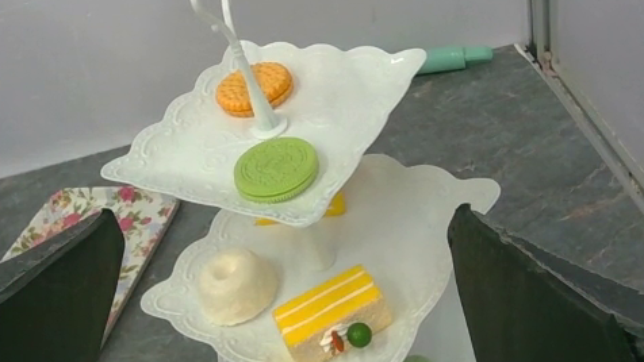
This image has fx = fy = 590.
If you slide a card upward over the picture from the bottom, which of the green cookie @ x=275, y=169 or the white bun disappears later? The green cookie
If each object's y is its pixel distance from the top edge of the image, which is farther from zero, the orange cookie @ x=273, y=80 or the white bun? The white bun
